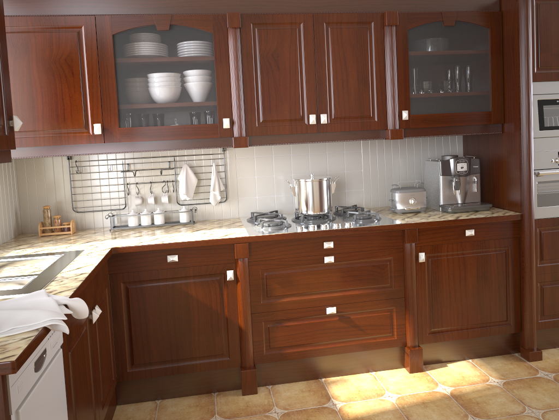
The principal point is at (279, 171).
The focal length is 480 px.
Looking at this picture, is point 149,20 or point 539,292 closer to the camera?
point 149,20

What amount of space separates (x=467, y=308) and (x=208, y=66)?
191 cm

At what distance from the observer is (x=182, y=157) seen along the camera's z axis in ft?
9.65

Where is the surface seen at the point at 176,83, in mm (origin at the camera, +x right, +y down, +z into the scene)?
(-529, -446, 2467)

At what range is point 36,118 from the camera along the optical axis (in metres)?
2.37

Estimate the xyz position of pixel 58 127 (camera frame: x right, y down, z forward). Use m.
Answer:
(-1.09, -0.22, 2.39)

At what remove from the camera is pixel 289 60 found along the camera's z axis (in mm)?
2549

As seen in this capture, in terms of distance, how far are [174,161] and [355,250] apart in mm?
1193

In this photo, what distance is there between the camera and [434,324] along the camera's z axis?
264cm

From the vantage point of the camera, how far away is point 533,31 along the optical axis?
2.63 metres

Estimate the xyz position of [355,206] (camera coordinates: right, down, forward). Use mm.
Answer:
(477, 220, 3023)

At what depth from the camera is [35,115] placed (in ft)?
7.76

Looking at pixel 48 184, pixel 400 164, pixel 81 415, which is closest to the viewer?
pixel 81 415

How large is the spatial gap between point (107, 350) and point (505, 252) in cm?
213

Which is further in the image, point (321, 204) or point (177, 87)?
point (321, 204)

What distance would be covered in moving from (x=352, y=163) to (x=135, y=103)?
4.62 ft

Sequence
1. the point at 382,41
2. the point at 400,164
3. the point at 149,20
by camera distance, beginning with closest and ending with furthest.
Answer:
1. the point at 149,20
2. the point at 382,41
3. the point at 400,164

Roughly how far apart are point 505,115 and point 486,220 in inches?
24.7

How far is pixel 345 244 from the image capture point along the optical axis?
2.53 metres

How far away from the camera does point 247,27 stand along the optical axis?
2503 mm

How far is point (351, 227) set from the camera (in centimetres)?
249

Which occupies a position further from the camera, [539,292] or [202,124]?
[539,292]

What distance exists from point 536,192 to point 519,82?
62 centimetres
